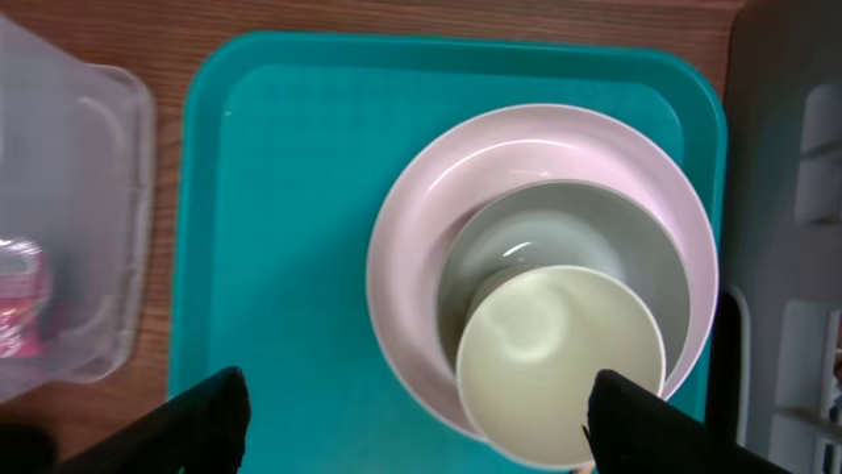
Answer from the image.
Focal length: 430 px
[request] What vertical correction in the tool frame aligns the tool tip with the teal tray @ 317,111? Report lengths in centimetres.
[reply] up by 3.3 cm
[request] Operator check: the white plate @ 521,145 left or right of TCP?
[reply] right
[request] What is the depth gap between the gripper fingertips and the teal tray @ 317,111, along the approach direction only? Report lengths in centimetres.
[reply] 18.7 cm
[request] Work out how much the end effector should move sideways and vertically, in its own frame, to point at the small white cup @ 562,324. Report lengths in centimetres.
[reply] right by 8.1 cm, then down by 7.4 cm
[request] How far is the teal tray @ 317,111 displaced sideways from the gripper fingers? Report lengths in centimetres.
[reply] left by 6.0 cm
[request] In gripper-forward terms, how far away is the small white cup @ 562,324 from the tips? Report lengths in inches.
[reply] 5.0 in
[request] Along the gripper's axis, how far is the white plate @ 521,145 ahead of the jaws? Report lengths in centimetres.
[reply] 16.2 cm
